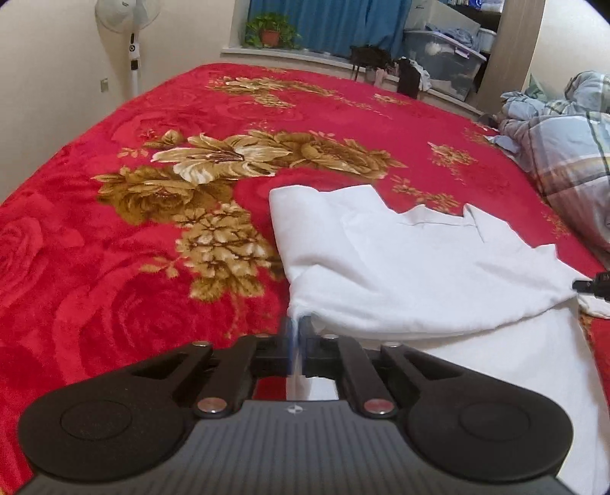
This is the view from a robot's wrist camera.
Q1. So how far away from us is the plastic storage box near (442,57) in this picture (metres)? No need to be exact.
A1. 1.49 metres, roughly.

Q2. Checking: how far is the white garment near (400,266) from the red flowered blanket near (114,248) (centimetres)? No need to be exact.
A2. Estimated: 29 centimetres.

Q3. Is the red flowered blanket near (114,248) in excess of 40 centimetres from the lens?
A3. nope

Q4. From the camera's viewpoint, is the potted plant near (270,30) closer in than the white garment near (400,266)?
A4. nope

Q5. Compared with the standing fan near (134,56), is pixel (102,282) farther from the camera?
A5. nope

